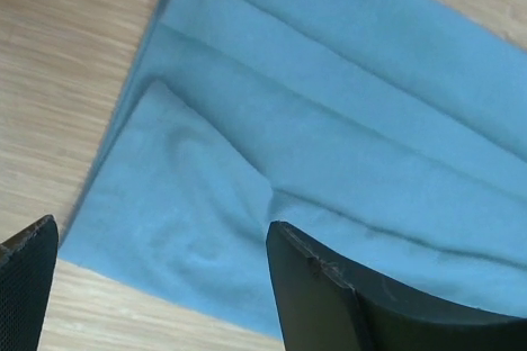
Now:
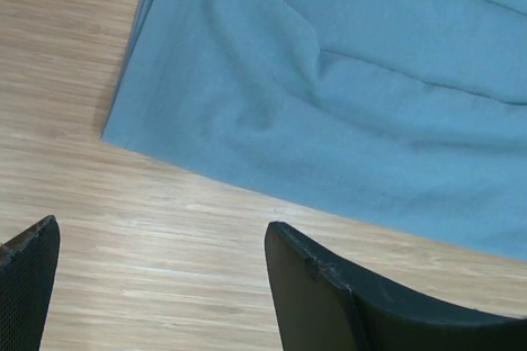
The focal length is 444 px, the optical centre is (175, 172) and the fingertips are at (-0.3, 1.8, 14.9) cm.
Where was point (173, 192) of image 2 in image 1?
[119, 303]
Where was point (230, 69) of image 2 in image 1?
[185, 202]
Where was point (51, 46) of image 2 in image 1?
[15, 163]
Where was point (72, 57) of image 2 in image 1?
[35, 175]
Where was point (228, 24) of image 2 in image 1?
[186, 162]
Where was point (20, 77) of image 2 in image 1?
out of view
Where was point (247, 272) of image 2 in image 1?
out of view
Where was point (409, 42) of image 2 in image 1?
[358, 190]
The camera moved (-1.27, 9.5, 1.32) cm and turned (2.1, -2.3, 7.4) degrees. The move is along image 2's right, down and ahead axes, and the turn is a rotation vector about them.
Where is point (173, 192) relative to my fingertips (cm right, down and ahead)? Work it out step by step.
Match in image 1: (119, 303)
Lens distortion: small
With the camera's turn undone = (119, 303) rotated by (-2.1, 2.3, -7.4) degrees = (155, 325)
Shift in y = 325 − 192 = 133 px
Pixels from centre = 325 − 172 = 153 px
Depth = (focal length × move down − pixels from centre × move ahead) / shift = (444 × 9.5 − 153 × 1.32) / 133 = (4218 − 201.96) / 133 = 4016.04 / 133 = 30.2 cm
Right of the camera = (x − centre x) × depth / focal length = (173 − 175) × 30.2 / 444 = -0.1 cm
Down from the camera = (y − centre y) × depth / focal length = (192 − 172) × 30.2 / 444 = 1.4 cm
Offset = (right, down, depth) − fingertips = (-0.1, 1.4, 30.2) − (-0.3, 1.8, 14.9) = (0.2, -0.4, 15.3) cm
Between the fingers? no
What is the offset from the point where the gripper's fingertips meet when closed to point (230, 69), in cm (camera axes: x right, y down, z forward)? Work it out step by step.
Match in image 1: (185, 202)
Lens distortion: small
With the camera's turn undone = (185, 202) rotated by (-2.1, 2.3, -7.4) degrees = (208, 216)
Shift in y = 216 − 69 = 147 px
Pixels from centre = 216 − 172 = 44 px
Depth = (focal length × move down − pixels from centre × move ahead) / shift = (444 × 9.5 − 44 × 1.32) / 147 = (4218 − 58.08) / 147 = 4159.92 / 147 = 28.3 cm
Right of the camera = (x − centre x) × depth / focal length = (230 − 175) × 28.3 / 444 = 3.5 cm
Down from the camera = (y − centre y) × depth / focal length = (69 − 172) × 28.3 / 444 = -6.6 cm
Offset = (right, down, depth) − fingertips = (3.5, -6.6, 28.3) − (-0.3, 1.8, 14.9) = (3.8, -8.4, 13.4) cm
Between the fingers? no
